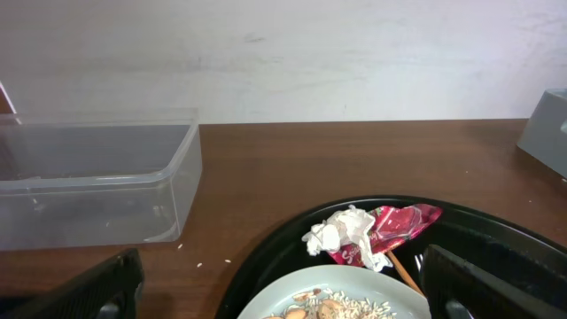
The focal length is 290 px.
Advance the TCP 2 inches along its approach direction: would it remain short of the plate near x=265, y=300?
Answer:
yes
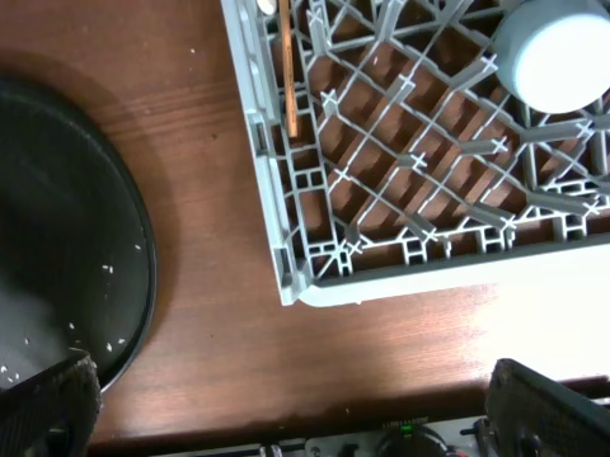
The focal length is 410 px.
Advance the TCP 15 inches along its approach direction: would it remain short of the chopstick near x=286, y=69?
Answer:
no
